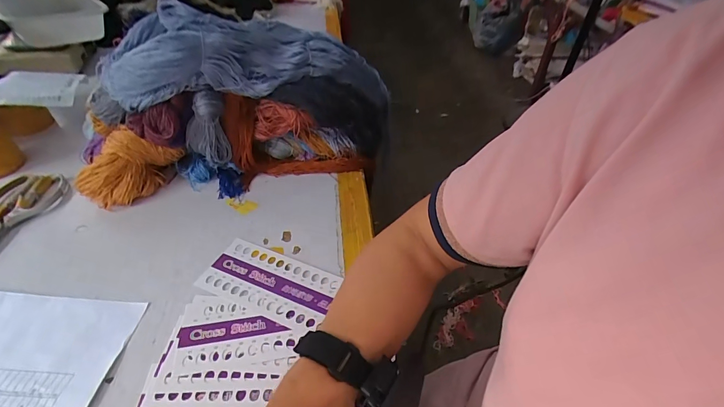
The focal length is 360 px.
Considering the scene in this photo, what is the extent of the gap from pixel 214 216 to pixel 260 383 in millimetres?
272

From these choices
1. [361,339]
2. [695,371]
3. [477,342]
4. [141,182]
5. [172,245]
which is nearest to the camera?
[695,371]

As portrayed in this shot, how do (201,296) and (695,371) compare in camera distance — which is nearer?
(695,371)

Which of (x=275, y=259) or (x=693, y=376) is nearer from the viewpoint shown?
(x=693, y=376)

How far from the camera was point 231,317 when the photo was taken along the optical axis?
1.356ft

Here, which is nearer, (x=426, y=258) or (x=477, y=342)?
(x=426, y=258)

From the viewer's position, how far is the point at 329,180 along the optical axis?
0.601 metres

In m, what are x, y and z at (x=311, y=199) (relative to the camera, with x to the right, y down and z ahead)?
(-0.080, -0.006, 0.562)

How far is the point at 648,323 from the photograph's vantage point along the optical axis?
6.74 inches

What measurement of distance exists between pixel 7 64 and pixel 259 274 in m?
0.991

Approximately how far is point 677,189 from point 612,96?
0.193ft

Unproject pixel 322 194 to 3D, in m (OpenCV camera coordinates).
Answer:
(-0.064, -0.014, 0.571)

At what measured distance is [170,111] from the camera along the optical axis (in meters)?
0.508

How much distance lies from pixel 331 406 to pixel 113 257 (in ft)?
1.285

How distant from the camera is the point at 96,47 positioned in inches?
41.51

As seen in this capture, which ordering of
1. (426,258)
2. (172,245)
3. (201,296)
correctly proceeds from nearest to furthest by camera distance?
1. (426,258)
2. (201,296)
3. (172,245)

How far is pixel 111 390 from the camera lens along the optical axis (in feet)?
1.180

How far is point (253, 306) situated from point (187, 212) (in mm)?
212

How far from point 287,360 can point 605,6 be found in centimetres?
205.9

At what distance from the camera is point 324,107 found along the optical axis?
1.968ft

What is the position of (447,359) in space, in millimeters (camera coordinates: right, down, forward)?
(248, 451, 1031)

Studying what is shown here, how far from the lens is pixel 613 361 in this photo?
18.1 cm

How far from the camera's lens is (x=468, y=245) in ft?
0.954
